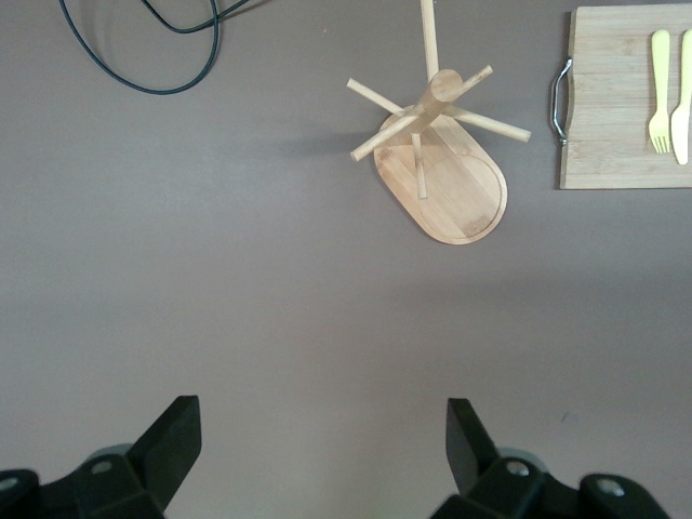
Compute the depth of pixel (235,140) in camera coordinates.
about 23.9 in
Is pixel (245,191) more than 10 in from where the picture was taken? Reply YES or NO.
YES
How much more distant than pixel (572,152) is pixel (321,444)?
about 3.7 in
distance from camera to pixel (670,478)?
about 26.6 in
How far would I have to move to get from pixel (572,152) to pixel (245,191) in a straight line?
about 18.5 in
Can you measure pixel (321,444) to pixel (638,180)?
about 24.5 in
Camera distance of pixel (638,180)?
about 23.2 in
